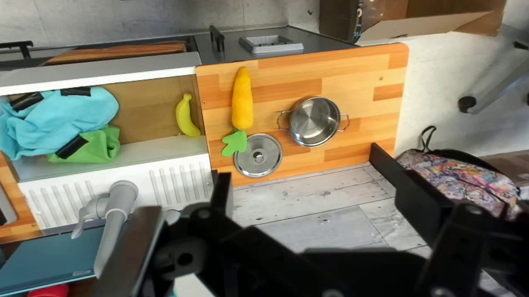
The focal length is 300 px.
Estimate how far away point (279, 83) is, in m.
0.546
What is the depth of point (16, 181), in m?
0.532
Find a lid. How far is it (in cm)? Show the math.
Pixel: (264, 166)
Edge pixels: (244, 175), (274, 138)
Size in pixels = sqrt((274 - 244)**2 + (175 - 138)**2) = 48 px
Actual size ~ 9.5 cm
Depth = focal length * actual size / size in pixels = 300 * 9.5 / 48 = 59.4 cm
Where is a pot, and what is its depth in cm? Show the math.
Pixel: (315, 121)
Edge pixels: (290, 134), (336, 106)
Size in pixels = sqrt((336 - 290)**2 + (134 - 106)**2) = 54 px
Actual size ~ 9.8 cm
Depth = focal length * actual size / size in pixels = 300 * 9.8 / 54 = 54.4 cm
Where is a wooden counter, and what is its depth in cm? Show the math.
Pixel: (356, 70)
Edge pixels: (204, 127), (400, 104)
Size in pixels = sqrt((400 - 204)**2 + (127 - 104)**2) = 197 px
Actual size ~ 39.6 cm
Depth = focal length * actual size / size in pixels = 300 * 39.6 / 197 = 60.3 cm
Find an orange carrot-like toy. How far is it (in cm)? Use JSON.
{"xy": [242, 99], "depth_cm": 51.3}
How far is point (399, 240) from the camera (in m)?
0.469
